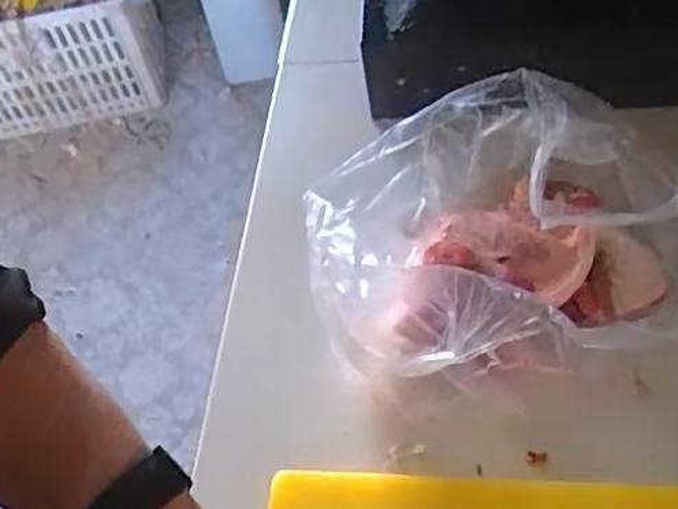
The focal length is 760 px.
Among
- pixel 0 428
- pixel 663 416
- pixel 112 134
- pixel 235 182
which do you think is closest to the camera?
pixel 0 428

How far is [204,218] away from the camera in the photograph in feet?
5.507

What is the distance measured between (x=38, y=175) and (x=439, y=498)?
1.681m

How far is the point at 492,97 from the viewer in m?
0.513

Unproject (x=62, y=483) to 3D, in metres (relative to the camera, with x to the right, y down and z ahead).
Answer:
(-0.122, 0.101, 0.338)

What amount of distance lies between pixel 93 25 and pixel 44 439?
1548 mm

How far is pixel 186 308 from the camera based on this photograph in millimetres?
1513

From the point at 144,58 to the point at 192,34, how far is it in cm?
23.2

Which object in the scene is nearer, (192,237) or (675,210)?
(675,210)

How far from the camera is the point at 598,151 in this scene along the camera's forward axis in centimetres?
47.9

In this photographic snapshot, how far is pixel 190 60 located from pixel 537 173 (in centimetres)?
171.2

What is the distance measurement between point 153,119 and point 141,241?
39.4 centimetres

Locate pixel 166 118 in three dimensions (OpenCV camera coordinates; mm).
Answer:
(-430, -338, 1906)

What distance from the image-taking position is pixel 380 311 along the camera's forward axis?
497mm

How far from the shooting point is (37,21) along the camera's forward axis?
66.44 inches

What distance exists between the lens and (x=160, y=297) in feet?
5.091

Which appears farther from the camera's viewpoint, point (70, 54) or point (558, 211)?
point (70, 54)

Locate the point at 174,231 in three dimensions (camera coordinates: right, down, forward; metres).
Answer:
(-0.363, -0.050, 1.689)

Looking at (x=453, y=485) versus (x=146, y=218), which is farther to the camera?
(x=146, y=218)

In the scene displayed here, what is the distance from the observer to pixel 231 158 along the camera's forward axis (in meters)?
1.734

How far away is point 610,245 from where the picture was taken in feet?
1.612

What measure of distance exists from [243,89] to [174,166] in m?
0.288

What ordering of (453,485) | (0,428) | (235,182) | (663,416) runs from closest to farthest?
(0,428), (453,485), (663,416), (235,182)
